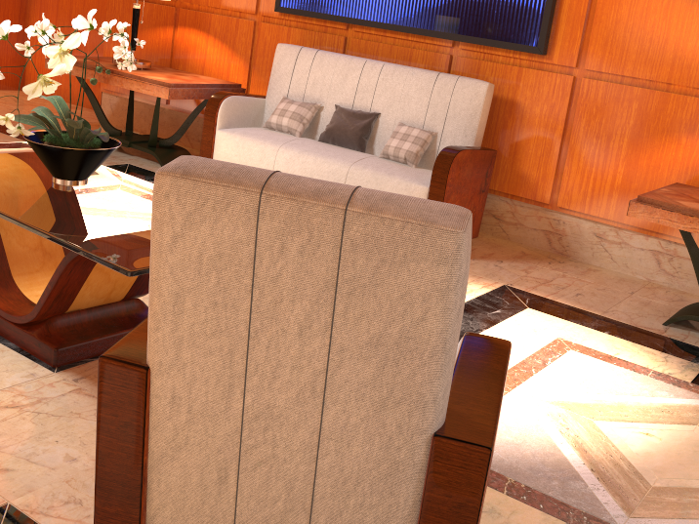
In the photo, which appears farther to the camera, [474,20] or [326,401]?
[474,20]

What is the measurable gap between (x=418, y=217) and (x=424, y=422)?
1.20 ft

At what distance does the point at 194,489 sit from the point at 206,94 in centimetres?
434

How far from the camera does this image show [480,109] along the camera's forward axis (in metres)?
4.88

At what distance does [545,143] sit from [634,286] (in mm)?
956

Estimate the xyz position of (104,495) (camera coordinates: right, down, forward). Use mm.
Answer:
(-475, 451, 1728)

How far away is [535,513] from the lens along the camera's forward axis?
7.84 feet

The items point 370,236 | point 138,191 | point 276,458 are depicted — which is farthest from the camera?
point 138,191

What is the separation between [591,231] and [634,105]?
0.76 meters

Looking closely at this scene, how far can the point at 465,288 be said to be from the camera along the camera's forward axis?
1.42m

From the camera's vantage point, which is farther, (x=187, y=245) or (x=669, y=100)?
(x=669, y=100)

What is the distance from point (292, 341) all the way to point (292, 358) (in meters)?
0.03

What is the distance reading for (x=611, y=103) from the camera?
186 inches

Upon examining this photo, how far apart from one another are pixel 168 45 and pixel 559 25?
314 cm

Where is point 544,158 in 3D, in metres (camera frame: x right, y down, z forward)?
(1.13, -0.60, 4.99)

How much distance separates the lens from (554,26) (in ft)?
15.8

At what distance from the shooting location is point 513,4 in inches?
192

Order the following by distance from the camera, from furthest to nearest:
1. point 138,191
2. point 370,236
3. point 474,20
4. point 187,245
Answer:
point 474,20 → point 138,191 → point 187,245 → point 370,236

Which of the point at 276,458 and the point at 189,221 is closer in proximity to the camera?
the point at 189,221

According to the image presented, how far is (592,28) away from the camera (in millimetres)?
4705

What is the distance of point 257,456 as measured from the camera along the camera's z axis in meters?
1.61

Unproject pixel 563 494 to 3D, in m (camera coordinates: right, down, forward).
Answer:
(0.61, 0.66, 2.51)

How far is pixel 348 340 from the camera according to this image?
147cm
